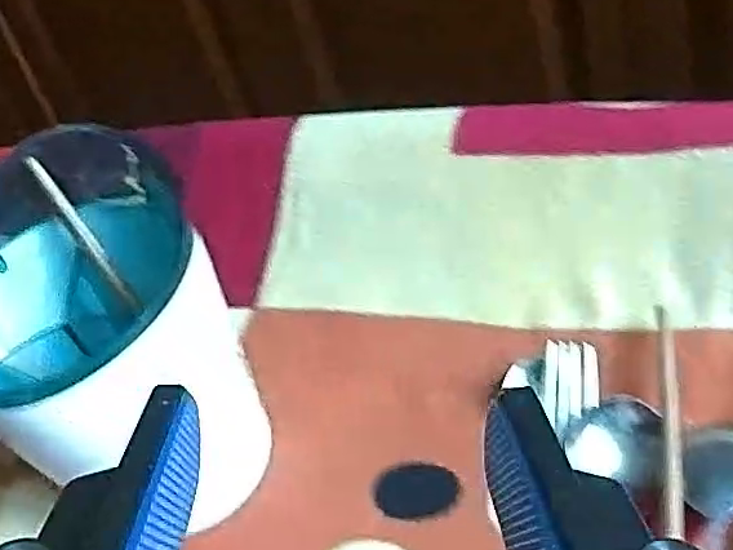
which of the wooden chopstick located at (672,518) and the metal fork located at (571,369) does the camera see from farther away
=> The metal fork.
